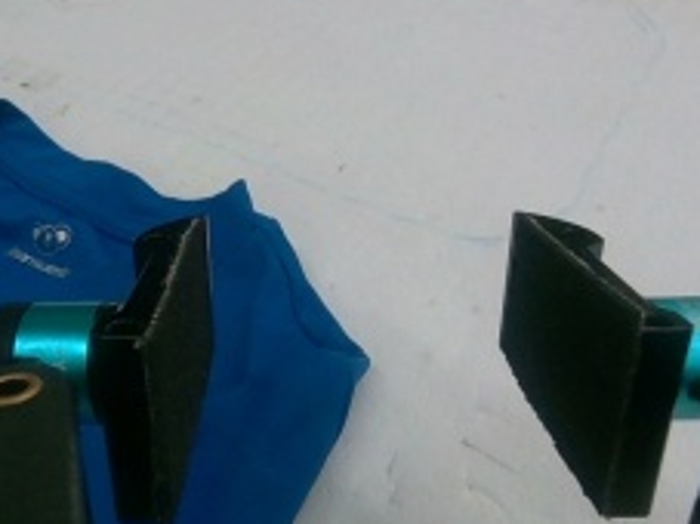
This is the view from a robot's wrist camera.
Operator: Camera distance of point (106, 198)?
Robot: 8.8 in
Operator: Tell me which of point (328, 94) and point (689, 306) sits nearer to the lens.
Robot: point (689, 306)
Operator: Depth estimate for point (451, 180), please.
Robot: 9.2 in
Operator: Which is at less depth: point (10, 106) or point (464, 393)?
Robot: point (464, 393)
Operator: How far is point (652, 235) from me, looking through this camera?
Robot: 8.5 in
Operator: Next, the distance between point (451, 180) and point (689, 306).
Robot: 6.0 in
